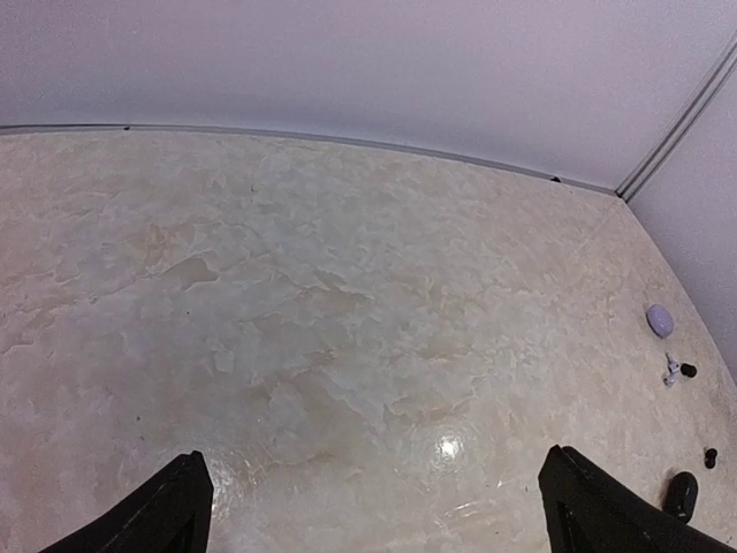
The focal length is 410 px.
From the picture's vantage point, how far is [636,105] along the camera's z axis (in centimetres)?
57.0

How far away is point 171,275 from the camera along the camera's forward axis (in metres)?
0.285

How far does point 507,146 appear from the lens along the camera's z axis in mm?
597

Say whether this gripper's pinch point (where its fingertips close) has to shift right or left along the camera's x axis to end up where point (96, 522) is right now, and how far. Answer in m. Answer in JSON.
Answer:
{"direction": "left", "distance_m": 0.056}

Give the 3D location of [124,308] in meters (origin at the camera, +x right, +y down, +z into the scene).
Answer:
(-0.175, 0.022, 0.255)

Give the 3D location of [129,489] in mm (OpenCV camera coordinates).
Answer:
(-140, 124, 187)

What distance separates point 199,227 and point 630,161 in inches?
31.30

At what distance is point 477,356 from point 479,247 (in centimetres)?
14.1

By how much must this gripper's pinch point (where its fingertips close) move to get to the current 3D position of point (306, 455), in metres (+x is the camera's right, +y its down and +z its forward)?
(-0.041, 0.063, 0.146)

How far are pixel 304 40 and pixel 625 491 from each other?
0.461 metres

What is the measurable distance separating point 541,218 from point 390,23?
323 millimetres

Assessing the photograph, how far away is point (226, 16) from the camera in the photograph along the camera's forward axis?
34.1 cm

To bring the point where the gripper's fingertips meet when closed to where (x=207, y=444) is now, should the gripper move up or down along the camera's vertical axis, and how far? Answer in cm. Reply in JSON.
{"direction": "down", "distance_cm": 5.2}

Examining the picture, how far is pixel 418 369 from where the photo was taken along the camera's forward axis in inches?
12.17

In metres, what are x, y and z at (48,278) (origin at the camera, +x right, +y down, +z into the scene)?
(-0.244, 0.001, 0.243)

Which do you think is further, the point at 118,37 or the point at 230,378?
the point at 118,37

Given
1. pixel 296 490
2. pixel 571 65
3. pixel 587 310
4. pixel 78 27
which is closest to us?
pixel 296 490

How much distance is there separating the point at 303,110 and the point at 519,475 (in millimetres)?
449

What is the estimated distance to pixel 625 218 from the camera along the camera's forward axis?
2.170ft

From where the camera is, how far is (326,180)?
16.35 inches

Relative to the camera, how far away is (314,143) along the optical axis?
1.479ft

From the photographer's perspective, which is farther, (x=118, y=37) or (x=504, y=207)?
(x=504, y=207)

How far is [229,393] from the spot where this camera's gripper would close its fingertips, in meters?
0.182

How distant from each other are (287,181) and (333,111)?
14.4 cm

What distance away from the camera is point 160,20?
1.048 ft

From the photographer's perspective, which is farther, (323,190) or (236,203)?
(323,190)

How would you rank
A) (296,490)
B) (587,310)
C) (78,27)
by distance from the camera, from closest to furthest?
(296,490) → (78,27) → (587,310)
